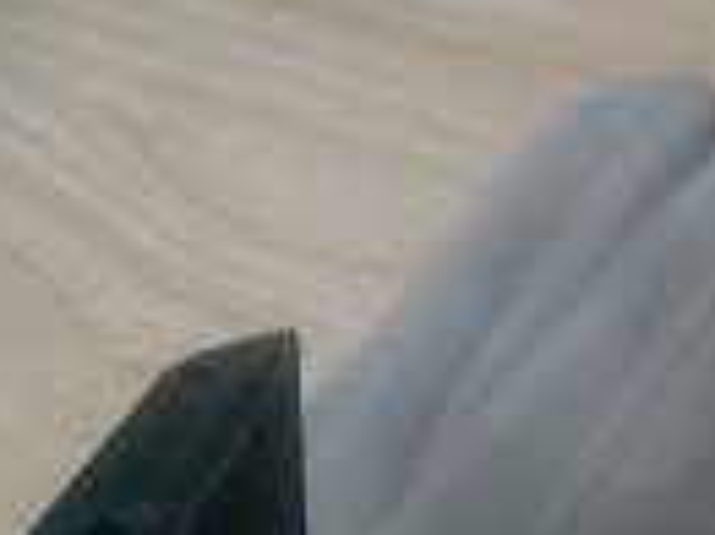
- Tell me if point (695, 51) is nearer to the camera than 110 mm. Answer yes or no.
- no
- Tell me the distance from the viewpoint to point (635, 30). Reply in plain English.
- I'd estimate 230 mm.
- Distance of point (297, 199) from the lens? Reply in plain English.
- 230 mm from the camera.
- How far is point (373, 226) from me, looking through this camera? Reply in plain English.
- I'd say 219 mm.
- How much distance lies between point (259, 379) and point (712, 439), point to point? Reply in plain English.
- Estimated: 83 mm.
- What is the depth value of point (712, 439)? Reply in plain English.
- 155 mm from the camera.
